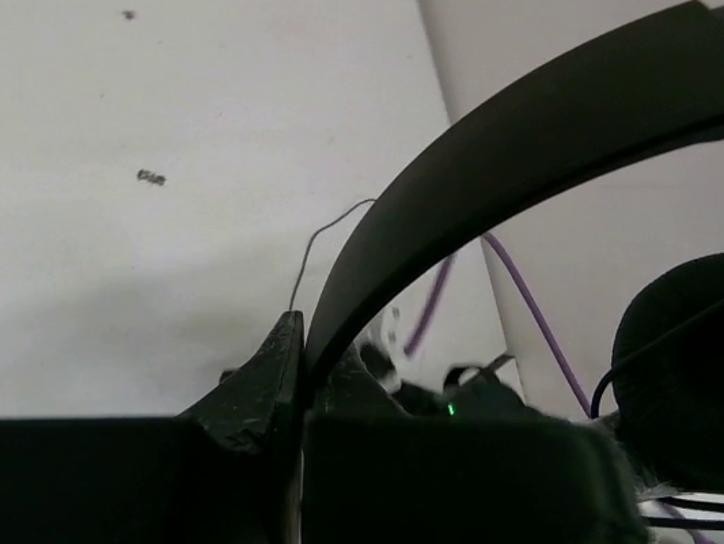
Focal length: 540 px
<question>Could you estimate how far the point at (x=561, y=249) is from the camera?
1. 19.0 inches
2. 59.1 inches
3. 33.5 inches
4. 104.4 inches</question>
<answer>3.</answer>
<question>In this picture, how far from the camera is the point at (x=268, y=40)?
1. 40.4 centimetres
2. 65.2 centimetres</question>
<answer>2.</answer>
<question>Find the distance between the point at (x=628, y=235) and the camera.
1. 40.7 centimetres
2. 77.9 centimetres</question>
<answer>2.</answer>
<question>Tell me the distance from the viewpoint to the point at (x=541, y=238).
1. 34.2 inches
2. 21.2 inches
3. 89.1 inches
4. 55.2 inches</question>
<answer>1.</answer>
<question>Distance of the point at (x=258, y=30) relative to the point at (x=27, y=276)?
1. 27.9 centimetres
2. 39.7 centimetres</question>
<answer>2.</answer>
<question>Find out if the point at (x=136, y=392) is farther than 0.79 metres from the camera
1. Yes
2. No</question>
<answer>2.</answer>
